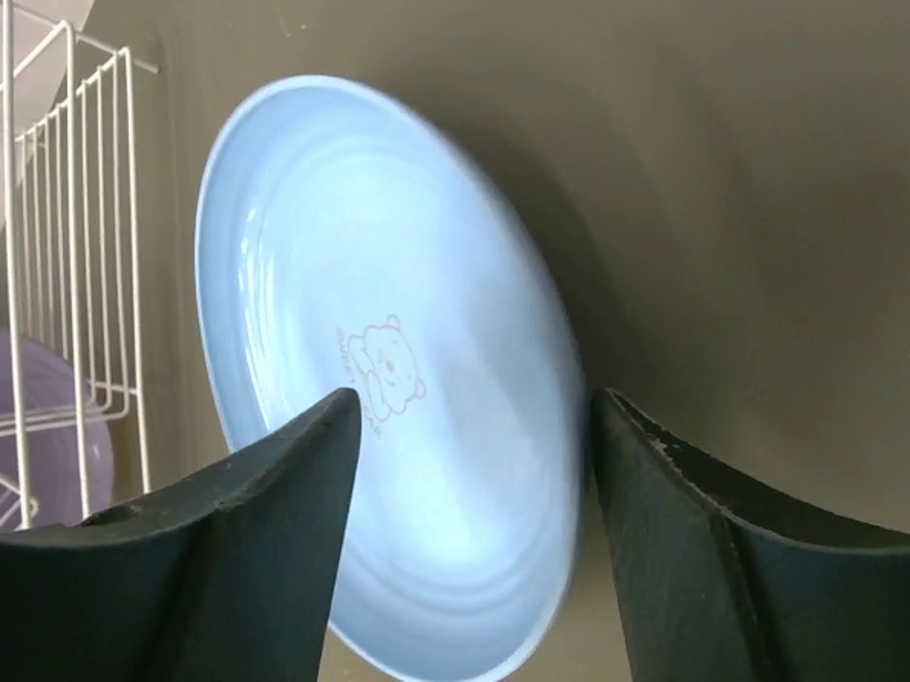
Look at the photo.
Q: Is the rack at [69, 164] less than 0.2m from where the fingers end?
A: No.
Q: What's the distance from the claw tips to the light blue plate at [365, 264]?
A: 0.084m in a straight line.
